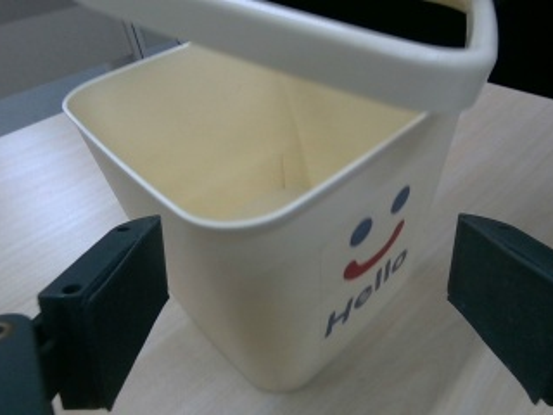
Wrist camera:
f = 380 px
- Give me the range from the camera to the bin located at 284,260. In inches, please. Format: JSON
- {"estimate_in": 5.0}
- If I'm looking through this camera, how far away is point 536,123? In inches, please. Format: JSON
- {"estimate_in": 15.0}
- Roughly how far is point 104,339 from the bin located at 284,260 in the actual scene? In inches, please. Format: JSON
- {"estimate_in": 2.7}
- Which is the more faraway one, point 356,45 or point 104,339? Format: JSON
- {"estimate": "point 356,45"}
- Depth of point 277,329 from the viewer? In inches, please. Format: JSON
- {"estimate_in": 6.3}
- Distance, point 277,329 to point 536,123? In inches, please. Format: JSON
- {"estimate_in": 14.7}
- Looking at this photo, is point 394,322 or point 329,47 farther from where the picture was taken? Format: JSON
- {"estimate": "point 394,322"}
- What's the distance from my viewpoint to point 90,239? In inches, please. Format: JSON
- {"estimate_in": 12.6}
